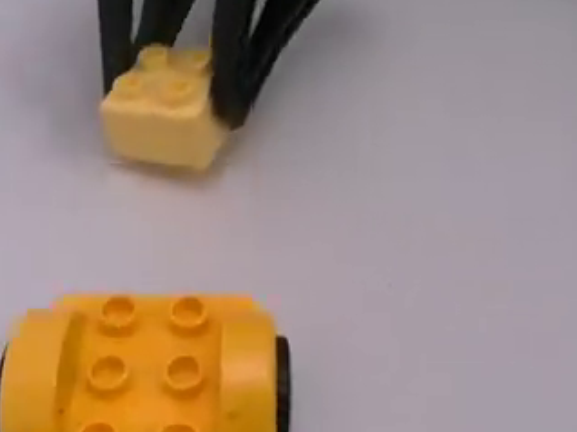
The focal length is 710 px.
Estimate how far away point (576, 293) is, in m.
0.204
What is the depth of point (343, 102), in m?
0.256
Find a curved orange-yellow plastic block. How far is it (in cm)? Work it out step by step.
Position in the image: (102, 369)
Endpoints: (3, 374), (277, 378)
Span in pixels = sqrt((277 - 3)**2 + (378 - 374)**2) = 274 px
Actual span ~ 5.5 cm
Depth = focal length * actual span / span in pixels = 710 * 5.5 / 274 = 14.3 cm
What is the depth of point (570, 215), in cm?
22.4
